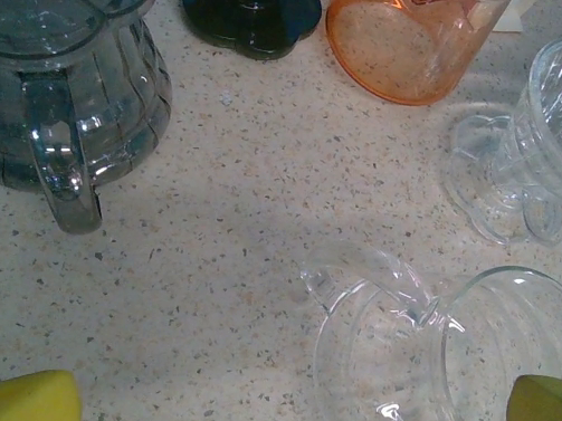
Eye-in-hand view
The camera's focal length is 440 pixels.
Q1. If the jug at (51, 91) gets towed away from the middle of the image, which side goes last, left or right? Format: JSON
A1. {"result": "right"}

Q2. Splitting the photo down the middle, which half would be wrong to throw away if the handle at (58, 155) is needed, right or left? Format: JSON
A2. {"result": "left"}

